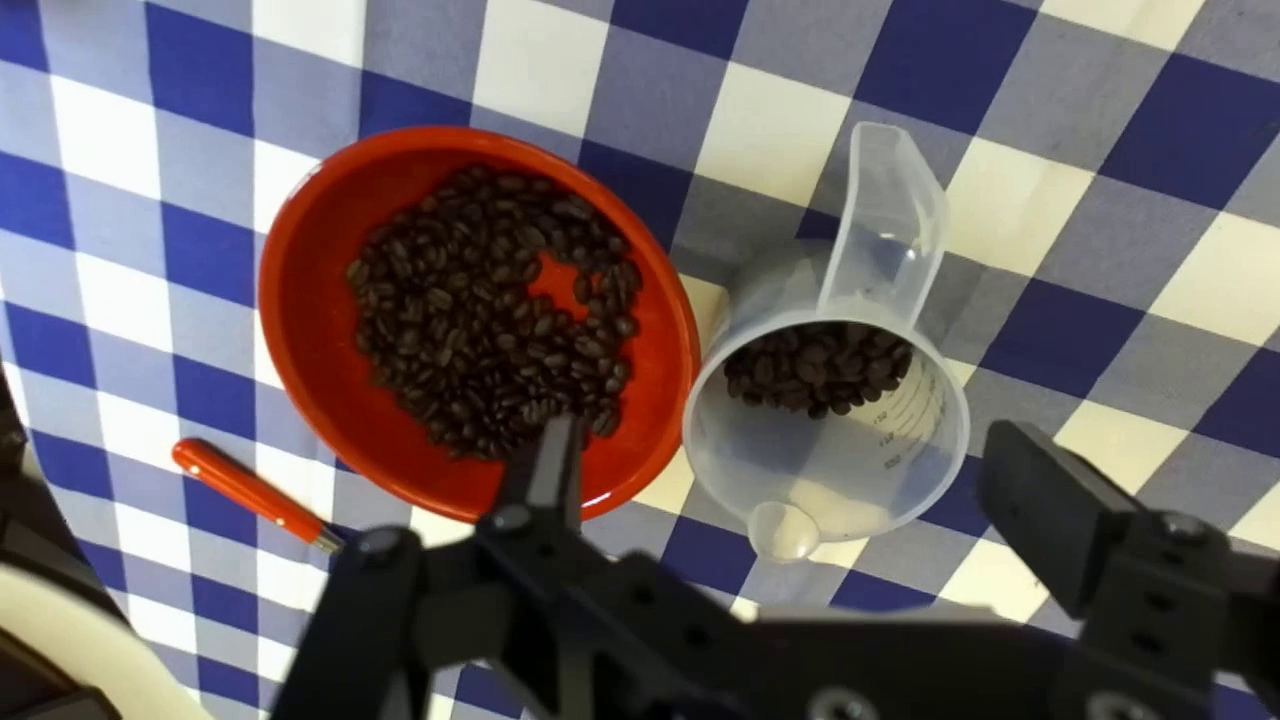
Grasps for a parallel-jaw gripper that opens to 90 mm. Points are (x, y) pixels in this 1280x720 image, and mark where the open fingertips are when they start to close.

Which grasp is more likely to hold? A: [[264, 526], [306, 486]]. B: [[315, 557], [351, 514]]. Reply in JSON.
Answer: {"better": "A", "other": "off_balance"}

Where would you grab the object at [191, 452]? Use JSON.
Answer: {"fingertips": [[235, 507], [268, 461]]}

